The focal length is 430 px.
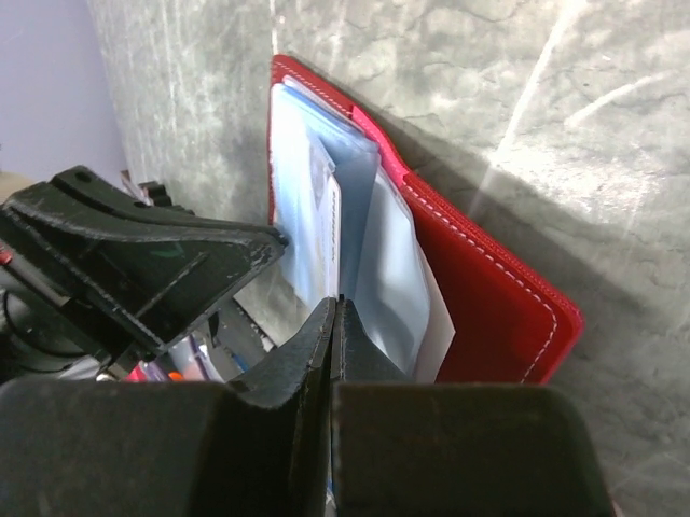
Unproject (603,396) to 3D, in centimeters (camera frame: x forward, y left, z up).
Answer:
(10.3, -6.1, -3.4)

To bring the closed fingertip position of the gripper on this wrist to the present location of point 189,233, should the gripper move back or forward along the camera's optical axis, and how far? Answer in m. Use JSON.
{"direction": "forward", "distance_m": 0.051}

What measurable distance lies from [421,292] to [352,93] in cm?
7.7

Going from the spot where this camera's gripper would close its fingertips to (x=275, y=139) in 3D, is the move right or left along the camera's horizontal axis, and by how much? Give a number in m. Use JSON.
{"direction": "left", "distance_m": 0.027}

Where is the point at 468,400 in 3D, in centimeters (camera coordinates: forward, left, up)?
(3.3, -0.9, -1.1)

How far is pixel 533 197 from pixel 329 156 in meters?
0.063

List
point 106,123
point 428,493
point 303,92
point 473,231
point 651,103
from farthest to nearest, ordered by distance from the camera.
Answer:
point 106,123 → point 303,92 → point 473,231 → point 651,103 → point 428,493

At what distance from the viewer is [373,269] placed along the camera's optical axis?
5.62 inches

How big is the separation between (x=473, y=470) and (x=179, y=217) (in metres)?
0.213

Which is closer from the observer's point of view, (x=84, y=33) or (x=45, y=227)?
(x=45, y=227)

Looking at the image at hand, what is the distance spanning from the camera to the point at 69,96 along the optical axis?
22.62 inches

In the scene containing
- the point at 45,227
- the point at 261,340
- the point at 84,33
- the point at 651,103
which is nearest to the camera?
the point at 651,103

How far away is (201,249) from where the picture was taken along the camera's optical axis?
20.5 cm

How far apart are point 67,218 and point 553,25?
20.3 centimetres

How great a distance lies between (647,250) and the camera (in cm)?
8.6

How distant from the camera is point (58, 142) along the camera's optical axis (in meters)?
0.588

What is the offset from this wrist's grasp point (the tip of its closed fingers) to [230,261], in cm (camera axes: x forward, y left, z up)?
(5.8, 5.5, 1.6)

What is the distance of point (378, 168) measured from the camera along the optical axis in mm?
137

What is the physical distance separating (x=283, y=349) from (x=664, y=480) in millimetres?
92

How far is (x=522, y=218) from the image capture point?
0.108m

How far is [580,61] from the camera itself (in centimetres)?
8.7

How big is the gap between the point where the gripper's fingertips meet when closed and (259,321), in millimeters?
171

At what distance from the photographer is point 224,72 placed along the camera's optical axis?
23.7cm

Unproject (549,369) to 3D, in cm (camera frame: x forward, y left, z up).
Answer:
(10.7, -5.0, -2.9)

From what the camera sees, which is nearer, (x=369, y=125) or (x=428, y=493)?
(x=428, y=493)

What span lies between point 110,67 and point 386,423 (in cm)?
61.9

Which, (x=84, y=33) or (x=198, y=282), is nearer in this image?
(x=198, y=282)
